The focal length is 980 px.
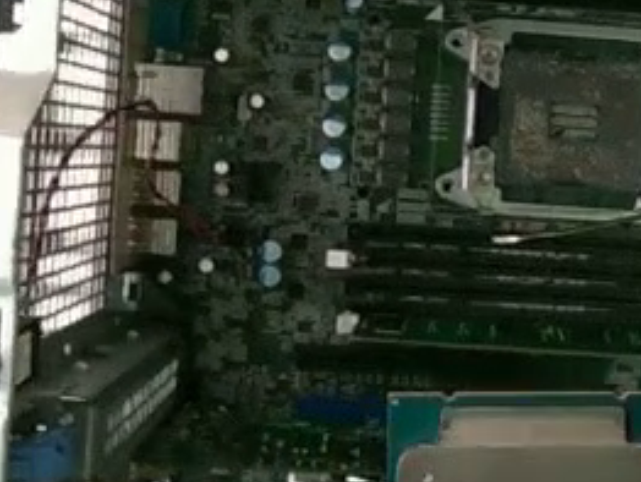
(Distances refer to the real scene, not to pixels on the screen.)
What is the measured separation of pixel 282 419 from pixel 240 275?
57 millimetres

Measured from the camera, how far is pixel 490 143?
367 mm

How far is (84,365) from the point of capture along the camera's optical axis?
0.31 meters

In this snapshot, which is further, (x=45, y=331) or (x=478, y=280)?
(x=478, y=280)

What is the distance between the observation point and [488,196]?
36.9 centimetres

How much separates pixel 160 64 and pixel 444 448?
24.9 cm

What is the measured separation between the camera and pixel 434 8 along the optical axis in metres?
0.37

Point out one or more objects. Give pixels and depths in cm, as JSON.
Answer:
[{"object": "socket", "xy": [568, 123], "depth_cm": 36.3}]

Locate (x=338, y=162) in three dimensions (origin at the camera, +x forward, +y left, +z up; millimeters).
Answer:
(366, -7, 30)

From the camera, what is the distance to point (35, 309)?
0.29 metres

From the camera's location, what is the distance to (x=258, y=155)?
377 millimetres

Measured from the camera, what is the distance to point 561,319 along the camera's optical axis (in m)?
0.37

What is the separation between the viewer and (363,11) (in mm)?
367

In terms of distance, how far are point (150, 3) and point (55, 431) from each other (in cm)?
16.3

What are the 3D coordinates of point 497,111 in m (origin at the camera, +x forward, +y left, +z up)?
(0.365, -0.068, 0.050)

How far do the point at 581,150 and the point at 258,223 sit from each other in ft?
0.42
